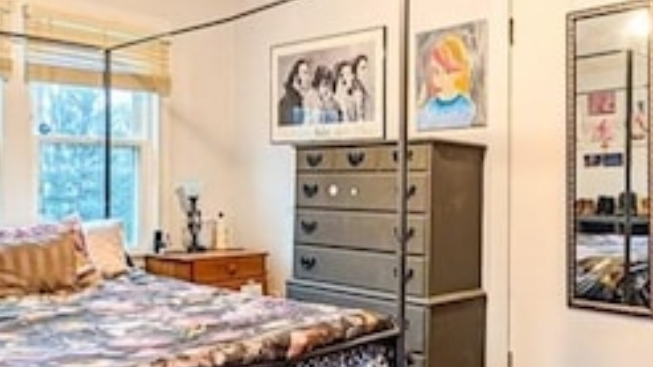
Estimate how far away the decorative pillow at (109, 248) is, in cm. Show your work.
Edge pixels: (100, 220), (112, 277)
Actual size ≈ 30.7 cm
Size in pixels = sqrt((112 - 100)^2 + (277 - 220)^2) = 58 px
Focal length ≈ 700 px
Depth = focal length * actual size / size in pixels = 700 * 30.7 / 58 = 370.5 cm
